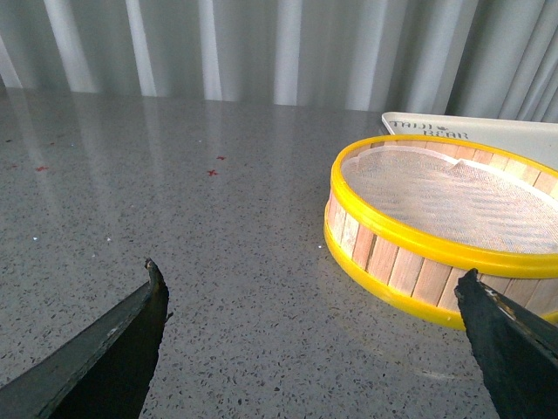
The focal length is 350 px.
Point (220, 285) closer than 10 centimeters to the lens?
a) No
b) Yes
a
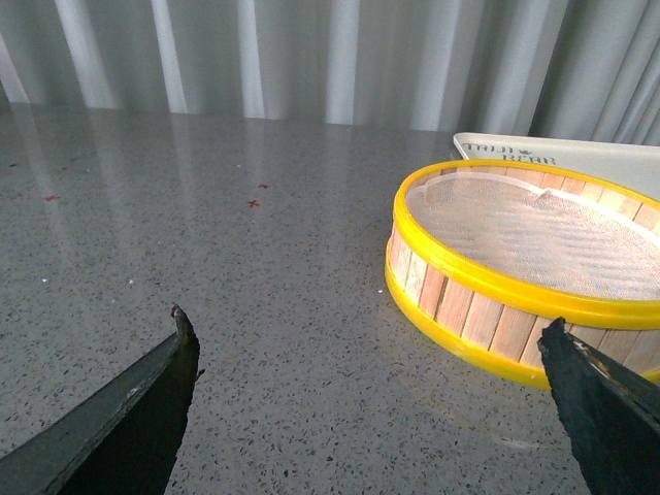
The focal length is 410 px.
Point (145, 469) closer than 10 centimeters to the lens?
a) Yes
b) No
a
